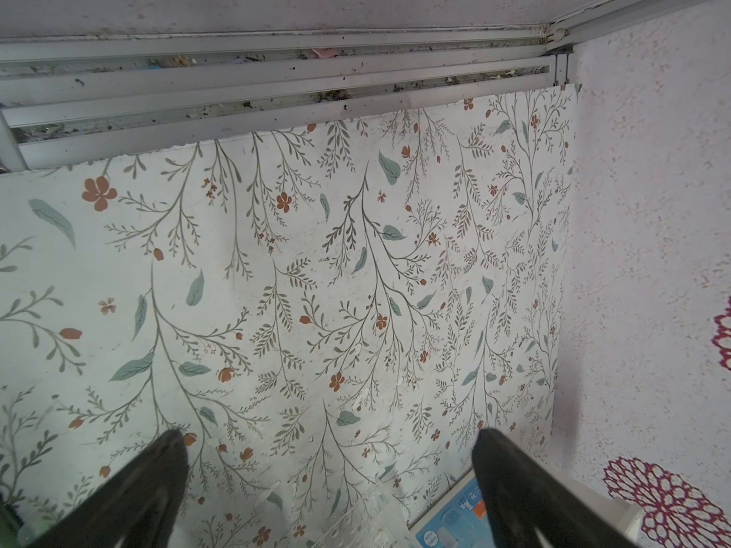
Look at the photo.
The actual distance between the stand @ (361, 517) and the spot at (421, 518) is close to 12 centimetres.
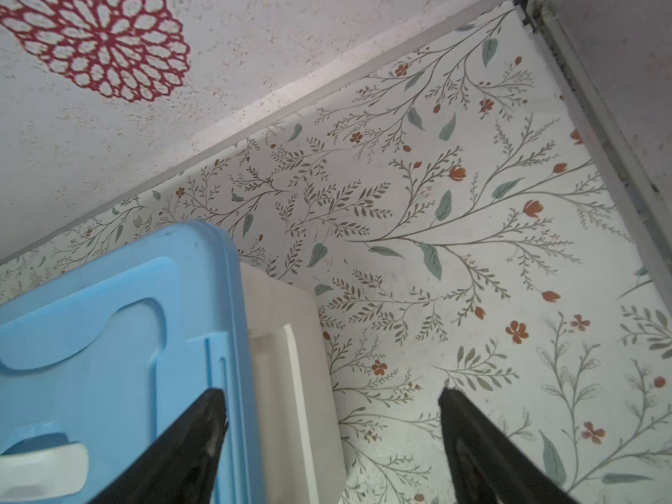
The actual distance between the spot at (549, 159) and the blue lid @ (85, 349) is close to 40 centimetres.
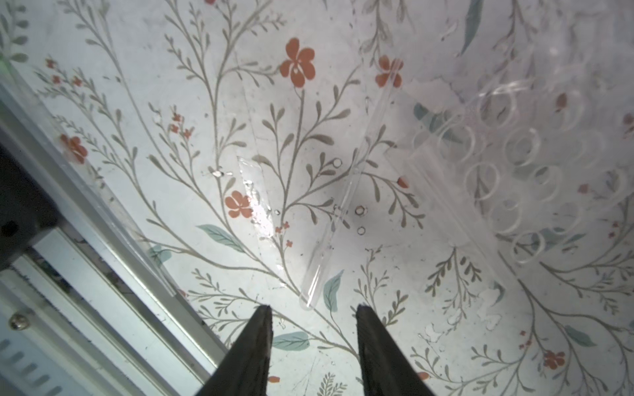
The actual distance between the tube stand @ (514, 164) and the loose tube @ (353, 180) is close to 9 centimetres.
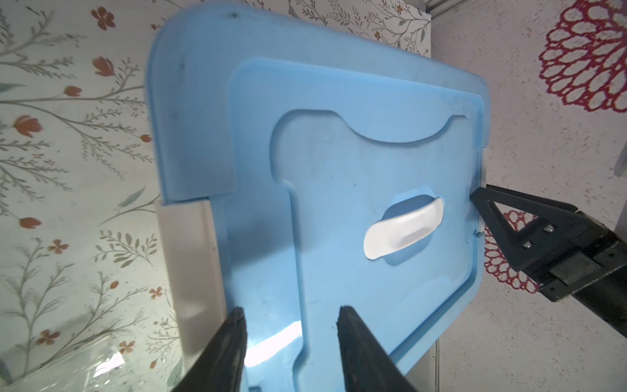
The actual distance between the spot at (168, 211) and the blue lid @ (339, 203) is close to 9 centimetres.
